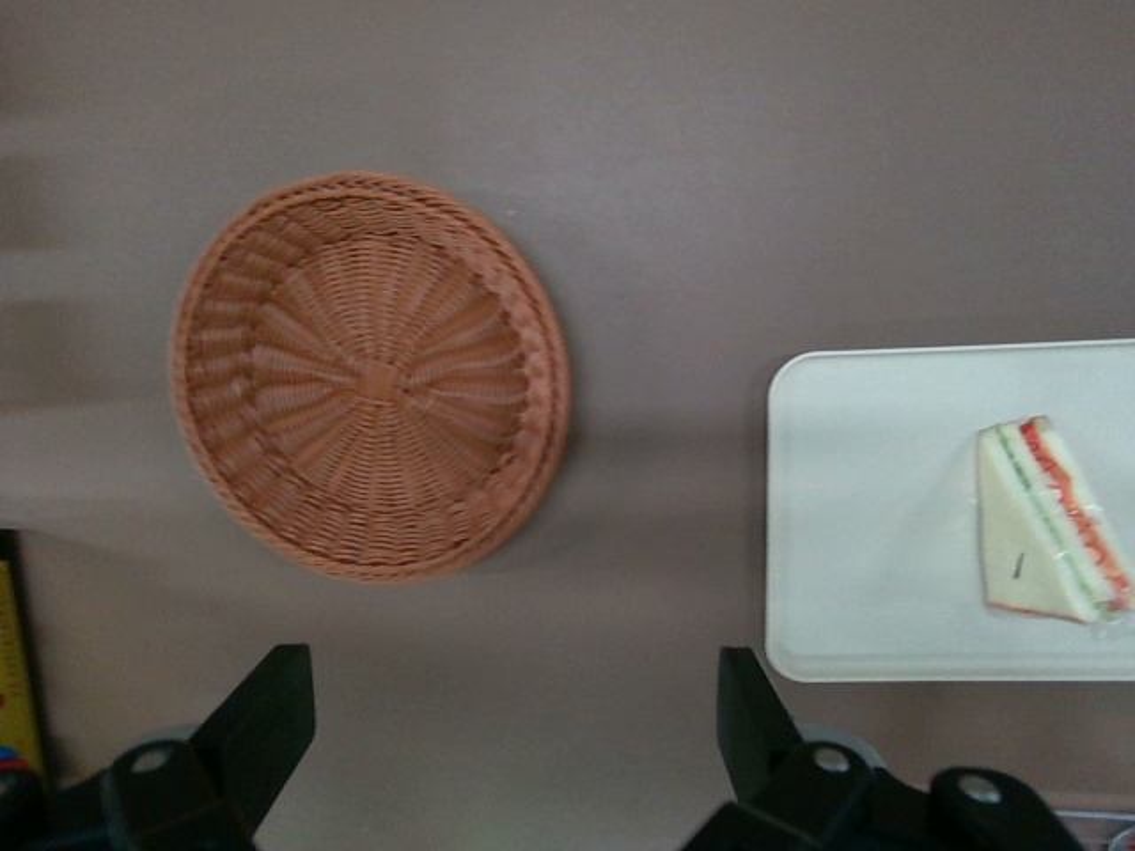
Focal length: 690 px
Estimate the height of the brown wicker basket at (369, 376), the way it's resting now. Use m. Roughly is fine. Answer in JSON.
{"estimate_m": 0.06}
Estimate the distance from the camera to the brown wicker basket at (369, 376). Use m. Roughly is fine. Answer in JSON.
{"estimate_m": 0.52}
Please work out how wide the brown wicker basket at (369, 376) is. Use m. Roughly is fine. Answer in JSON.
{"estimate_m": 0.29}
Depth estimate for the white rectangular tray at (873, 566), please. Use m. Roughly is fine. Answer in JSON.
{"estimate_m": 0.54}
